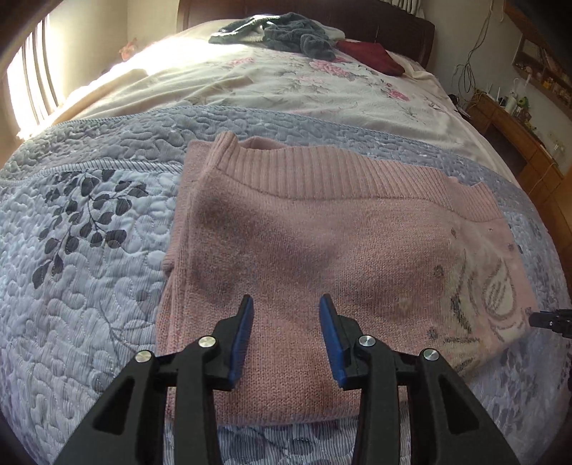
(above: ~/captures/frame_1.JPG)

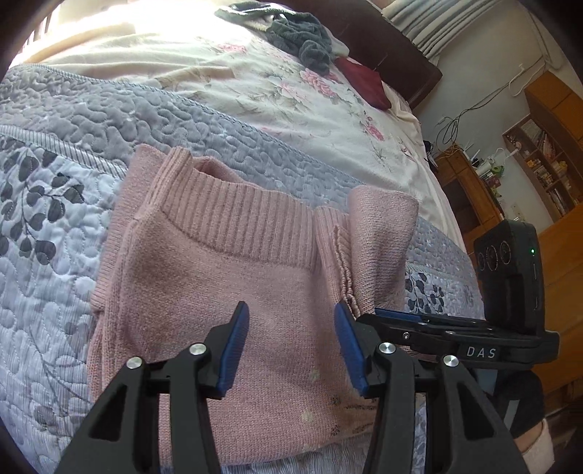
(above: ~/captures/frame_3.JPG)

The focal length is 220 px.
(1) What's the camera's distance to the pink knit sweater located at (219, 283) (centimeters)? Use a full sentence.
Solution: The camera is separated from the pink knit sweater located at (219, 283) by 17.5cm.
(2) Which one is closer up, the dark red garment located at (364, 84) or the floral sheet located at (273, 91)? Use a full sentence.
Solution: Of the dark red garment located at (364, 84) and the floral sheet located at (273, 91), the one in front from the camera's view is the floral sheet.
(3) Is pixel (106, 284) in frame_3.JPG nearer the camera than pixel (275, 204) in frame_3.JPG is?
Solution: yes
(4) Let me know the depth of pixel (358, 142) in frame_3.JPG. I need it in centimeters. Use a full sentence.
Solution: The image puts pixel (358, 142) in frame_3.JPG at a depth of 51.9cm.
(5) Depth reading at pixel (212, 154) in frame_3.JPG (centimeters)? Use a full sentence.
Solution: From the lens, pixel (212, 154) in frame_3.JPG is about 25.0cm away.
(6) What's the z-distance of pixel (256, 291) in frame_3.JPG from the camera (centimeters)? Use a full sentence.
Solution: The estimated depth of pixel (256, 291) in frame_3.JPG from the camera is 19.5cm.
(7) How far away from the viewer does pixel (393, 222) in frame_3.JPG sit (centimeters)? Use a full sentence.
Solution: By my estimate, pixel (393, 222) in frame_3.JPG is 21.9cm from the camera.
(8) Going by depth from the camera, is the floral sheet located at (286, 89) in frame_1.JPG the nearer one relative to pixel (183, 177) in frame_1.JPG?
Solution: no
